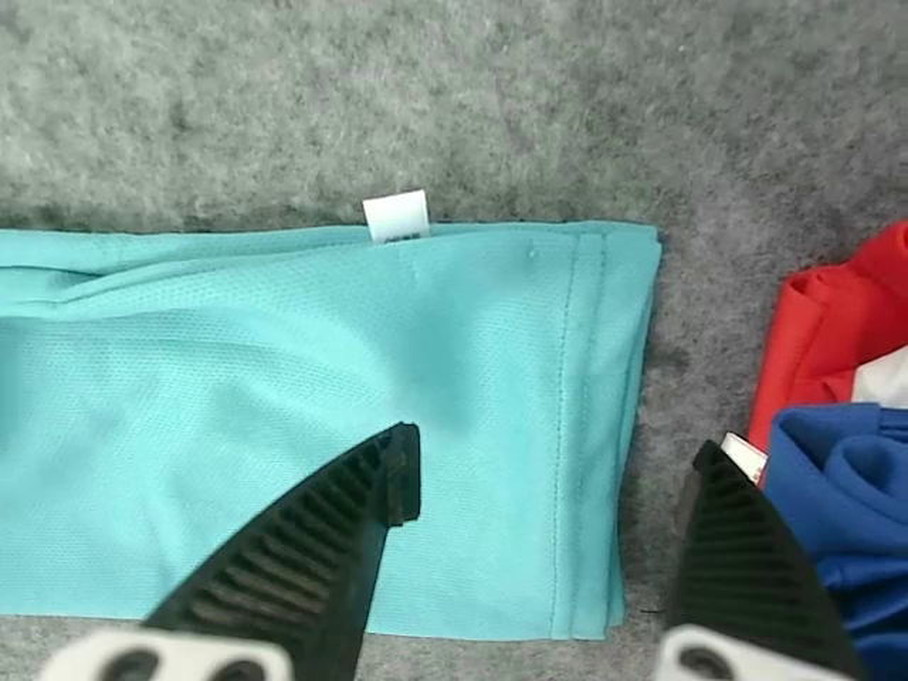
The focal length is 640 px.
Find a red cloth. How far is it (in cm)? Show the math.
Pixel: (823, 334)
Endpoints: (795, 272), (854, 374)
Apparent span = √((854 - 795)² + (374 - 272)²) = 118 px
Physical span ≈ 2.9 cm
Distance = focal length · physical span / apparent span = 640 · 2.9 / 118 = 15.7 cm
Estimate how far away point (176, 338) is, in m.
0.182
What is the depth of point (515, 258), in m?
0.165
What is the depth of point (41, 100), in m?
0.153
